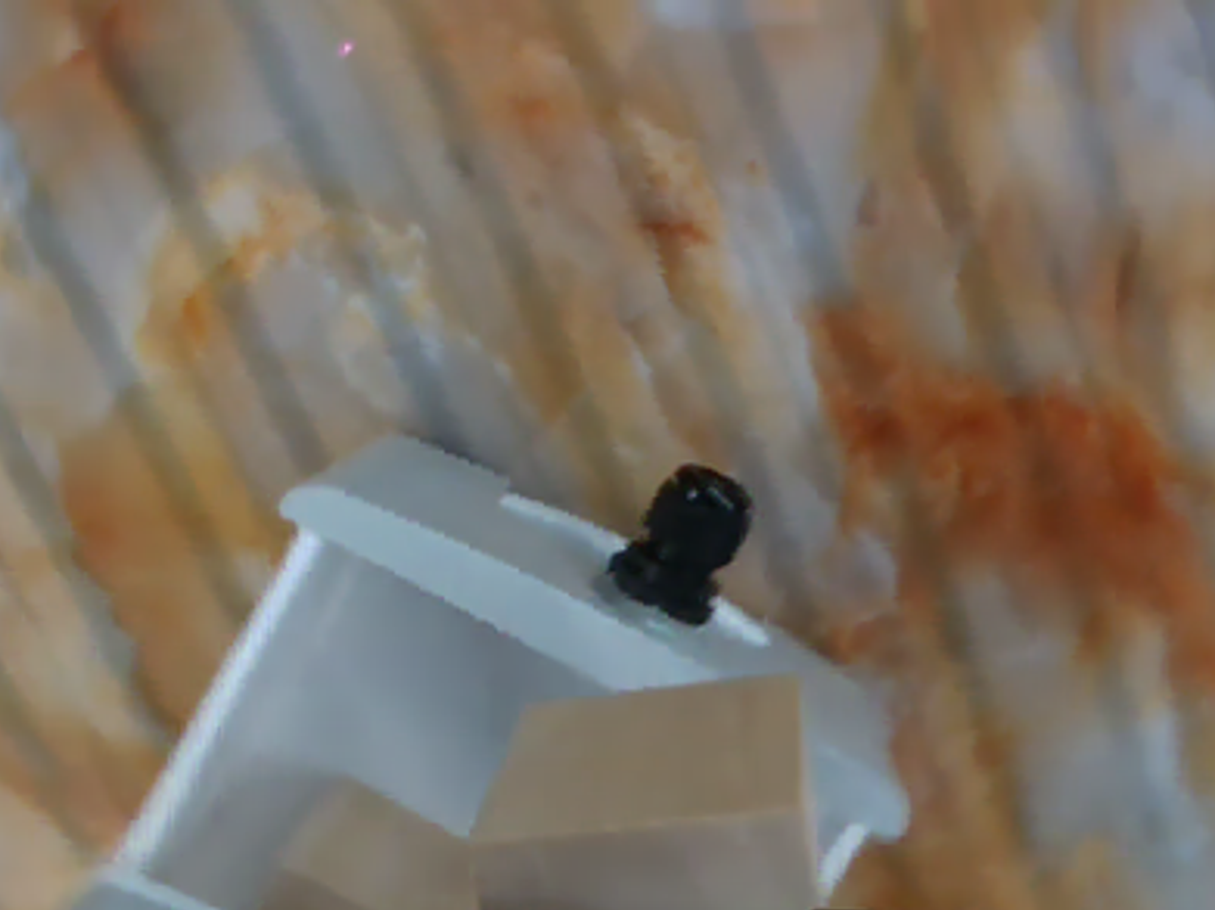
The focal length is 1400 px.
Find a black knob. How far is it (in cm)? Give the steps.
Location: (682, 535)
Edges: (651, 606), (713, 471)
Size in pixels = sqrt((713 - 651)^2 + (606 - 471)^2) = 149 px
True size ≈ 3.6 cm
Depth = focal length * true size / size in pixels = 1400 * 3.6 / 149 = 33.8 cm
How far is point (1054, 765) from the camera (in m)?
0.440
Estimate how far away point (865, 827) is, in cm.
34.7
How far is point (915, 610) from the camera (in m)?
0.428
